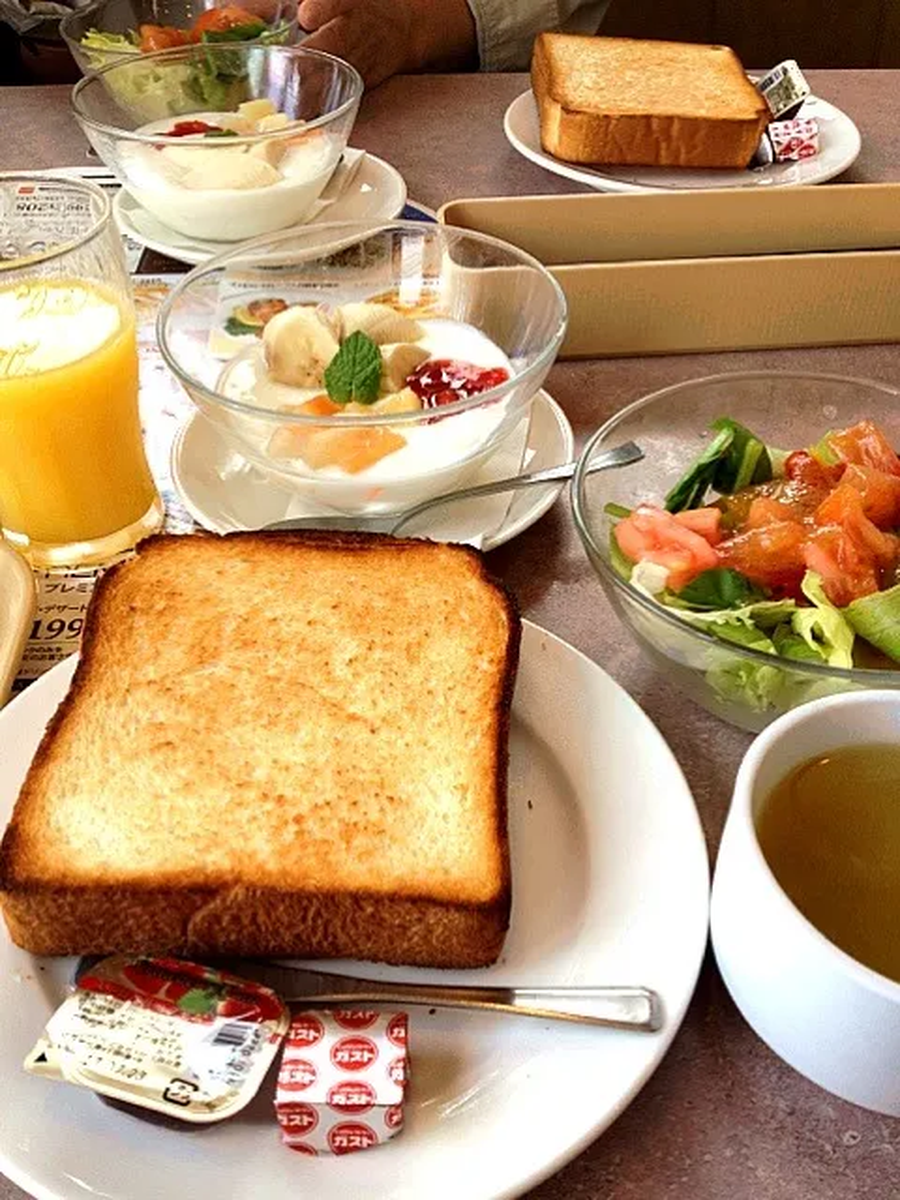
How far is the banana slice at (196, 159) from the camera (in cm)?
53.6
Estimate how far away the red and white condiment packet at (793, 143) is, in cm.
61.6
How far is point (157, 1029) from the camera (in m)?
0.23
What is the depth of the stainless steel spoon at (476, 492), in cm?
38.3
